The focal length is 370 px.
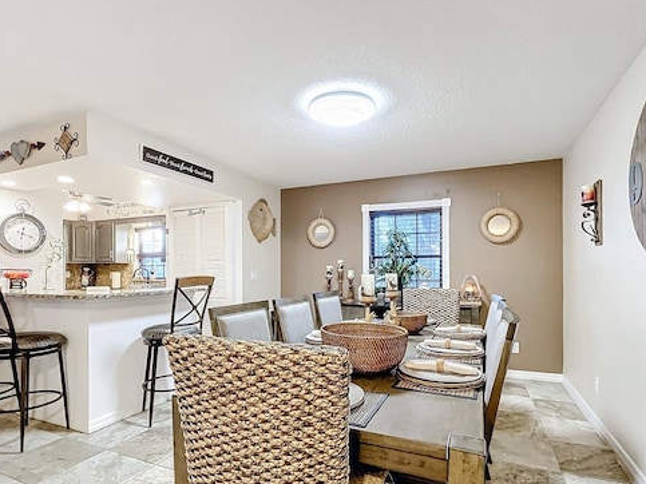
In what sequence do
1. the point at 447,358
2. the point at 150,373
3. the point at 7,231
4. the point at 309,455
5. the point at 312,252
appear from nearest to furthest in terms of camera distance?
the point at 309,455
the point at 447,358
the point at 150,373
the point at 7,231
the point at 312,252

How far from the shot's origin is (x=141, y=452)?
7.40 feet

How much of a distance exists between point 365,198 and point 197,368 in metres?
4.26

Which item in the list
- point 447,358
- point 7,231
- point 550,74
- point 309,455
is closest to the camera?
point 309,455

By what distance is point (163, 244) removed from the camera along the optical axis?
635 cm

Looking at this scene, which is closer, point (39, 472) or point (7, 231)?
point (39, 472)

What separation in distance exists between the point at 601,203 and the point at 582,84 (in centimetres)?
86

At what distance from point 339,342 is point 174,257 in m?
3.88

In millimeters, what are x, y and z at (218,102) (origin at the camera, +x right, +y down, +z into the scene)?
(-750, -984, 2684)

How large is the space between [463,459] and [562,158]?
13.5 ft

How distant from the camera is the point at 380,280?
15.1 ft

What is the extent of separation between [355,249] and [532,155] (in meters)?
2.26

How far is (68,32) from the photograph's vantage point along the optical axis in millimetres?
1920

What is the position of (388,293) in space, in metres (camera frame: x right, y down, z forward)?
(0.47, 0.39, 2.66)

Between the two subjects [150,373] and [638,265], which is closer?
[638,265]

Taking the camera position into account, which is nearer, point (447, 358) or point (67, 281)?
point (447, 358)

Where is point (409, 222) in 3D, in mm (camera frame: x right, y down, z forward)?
(1117, -228, 4786)

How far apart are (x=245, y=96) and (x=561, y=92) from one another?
216 centimetres

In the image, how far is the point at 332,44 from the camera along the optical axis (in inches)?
80.7

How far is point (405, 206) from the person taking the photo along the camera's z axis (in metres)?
4.75

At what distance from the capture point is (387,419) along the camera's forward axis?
3.57 ft

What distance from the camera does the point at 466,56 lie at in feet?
7.13

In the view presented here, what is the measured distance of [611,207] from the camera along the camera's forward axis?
8.35 ft
